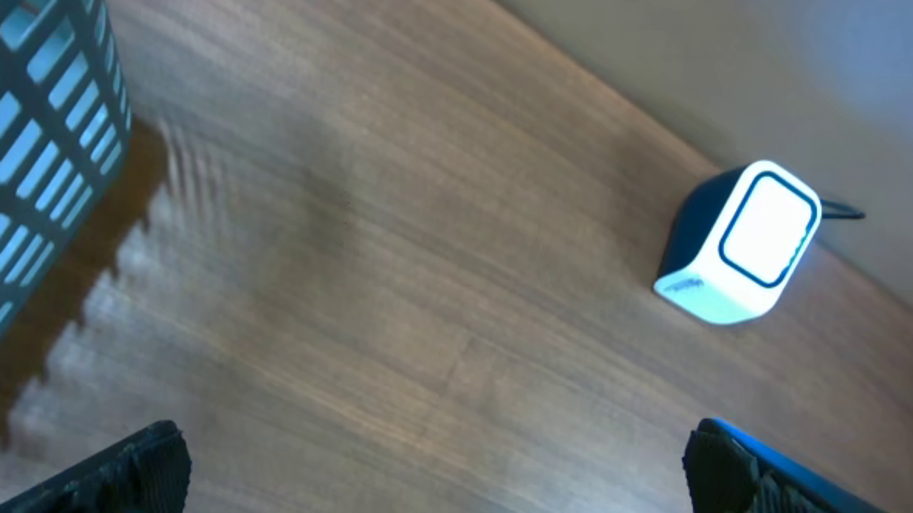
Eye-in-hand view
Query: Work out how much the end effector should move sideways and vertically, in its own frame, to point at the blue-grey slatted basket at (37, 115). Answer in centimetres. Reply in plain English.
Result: The alignment correction needed for the blue-grey slatted basket at (37, 115) in the end effector's frame is 16.4 cm left and 3.9 cm up.
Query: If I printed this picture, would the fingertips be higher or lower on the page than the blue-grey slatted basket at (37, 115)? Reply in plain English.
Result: In the picture, the fingertips appear lower than the blue-grey slatted basket at (37, 115).
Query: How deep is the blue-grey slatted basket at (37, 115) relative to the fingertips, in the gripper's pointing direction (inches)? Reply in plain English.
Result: The along-axis distance from the fingertips to the blue-grey slatted basket at (37, 115) works out to 5.5 in.
